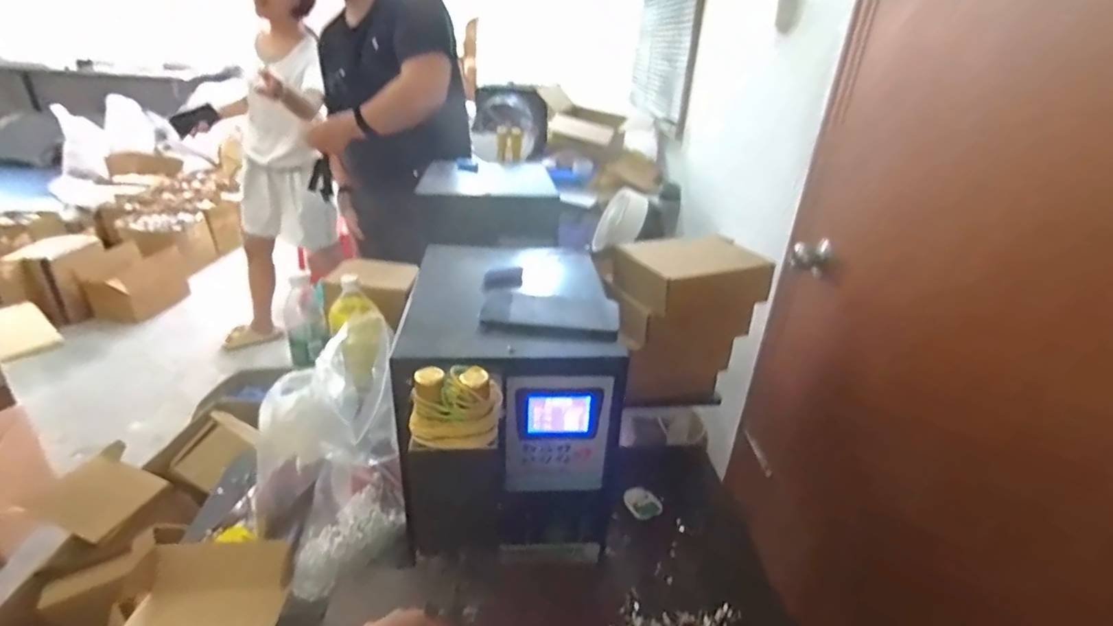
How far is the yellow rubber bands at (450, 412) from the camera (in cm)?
41.7
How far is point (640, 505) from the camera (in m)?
0.846
